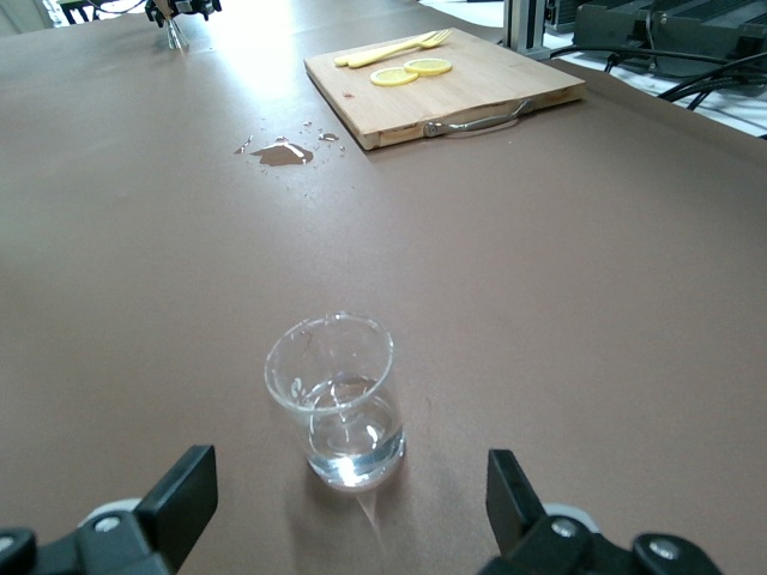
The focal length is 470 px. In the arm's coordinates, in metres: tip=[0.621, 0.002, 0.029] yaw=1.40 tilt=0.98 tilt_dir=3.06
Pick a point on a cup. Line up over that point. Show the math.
Cup: at (328, 368)
Spot straight below the gripper: (371, 504)
Offset right in the picture ≈ -0.019 m
Offset up in the picture ≈ 0.060 m
Picture right, in the arm's axes = (cos(yaw), sin(yaw)) = (cos(1.40), sin(1.40)) = (0.170, 0.985)
Picture up, in the arm's axes = (-sin(yaw), cos(yaw)) = (-0.985, 0.170)
Move = offset right · picture right + offset up · picture up = -0.019 · (0.170, 0.985) + 0.060 · (-0.985, 0.170) = (-0.062, -0.009) m
Target = tip + move = (0.621, 0.002) + (-0.062, -0.009) = (0.559, -0.007) m
Distance to move = √((-0.062)² + (-0.009)²) = 0.063 m
Lined up before the move (within 0.02 m)? 0.063 ≥ 0.02, so no
